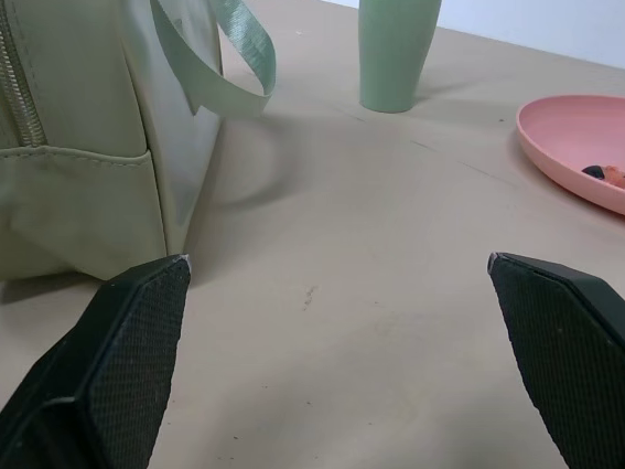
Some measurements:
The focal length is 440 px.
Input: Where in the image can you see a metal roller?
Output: not in frame
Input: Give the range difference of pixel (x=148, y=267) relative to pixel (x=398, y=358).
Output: -9.2 cm
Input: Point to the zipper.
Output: (x=1, y=53)
